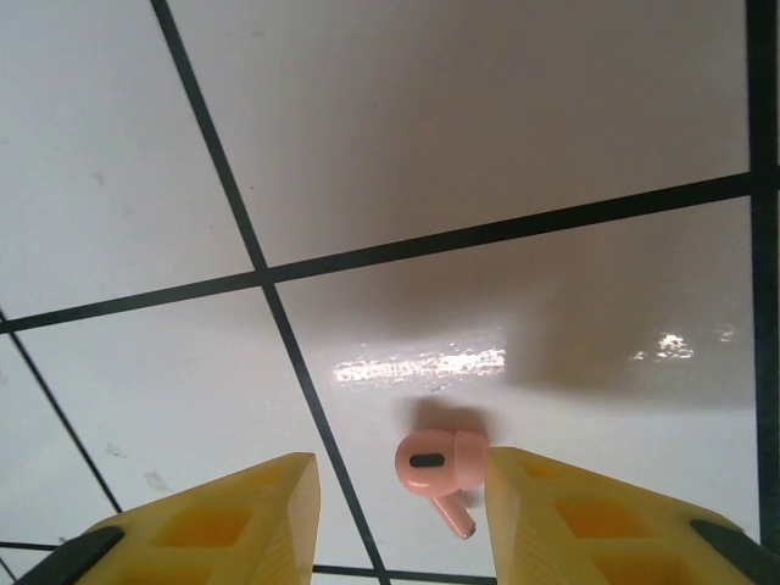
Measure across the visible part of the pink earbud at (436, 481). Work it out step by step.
Actual size ≈ 1.8 cm
Opposite edges: (399, 477), (478, 486)
Size in the image = √((478 − 399)² + (486 − 477)²) = 80 px
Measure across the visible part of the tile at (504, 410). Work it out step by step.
Actual size ≈ 9.5 cm
Opposite edges: (338, 441), (752, 366)
Size in the image = √((752 − 338)² + (441 − 366)²) = 421 px
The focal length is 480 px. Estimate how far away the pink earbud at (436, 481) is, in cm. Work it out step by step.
Depth = focal length × actual size ÷ size in the image = 480 × 1.8 ÷ 80 = 10.8 cm
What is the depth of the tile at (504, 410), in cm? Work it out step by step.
Depth = focal length × actual size ÷ size in the image = 480 × 9.5 ÷ 421 = 10.8 cm
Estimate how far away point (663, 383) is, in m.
0.098
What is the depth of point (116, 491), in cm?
17.3
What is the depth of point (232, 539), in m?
0.068
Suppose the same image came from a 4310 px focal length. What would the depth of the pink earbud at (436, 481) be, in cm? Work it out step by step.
Depth = focal length × actual size ÷ size in the image = 4310 × 1.8 ÷ 80 = 97.0 cm
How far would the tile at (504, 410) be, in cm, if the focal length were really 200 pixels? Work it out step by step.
Depth = focal length × actual size ÷ size in the image = 200 × 9.5 ÷ 421 = 4.5 cm
